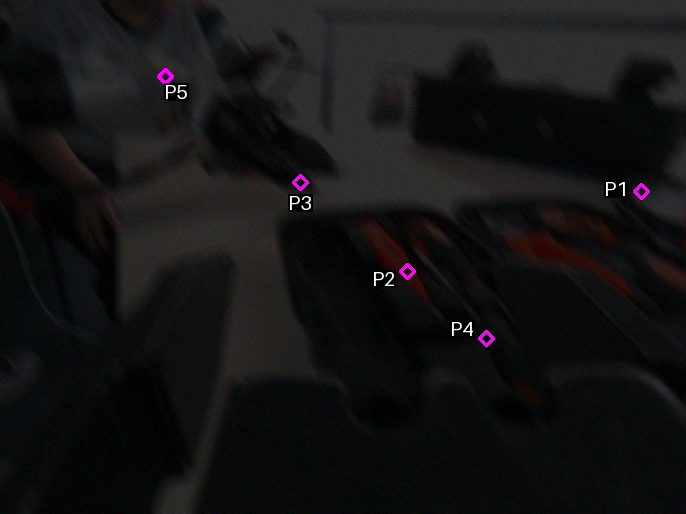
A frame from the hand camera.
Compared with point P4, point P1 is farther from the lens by 25.6 cm.
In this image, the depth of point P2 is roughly 27.1 cm.
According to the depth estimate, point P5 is 37.1 cm from the camera.
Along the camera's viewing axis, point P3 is 36.5 cm out.
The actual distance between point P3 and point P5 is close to 15.3 cm.
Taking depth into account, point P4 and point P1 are 38.6 cm apart.
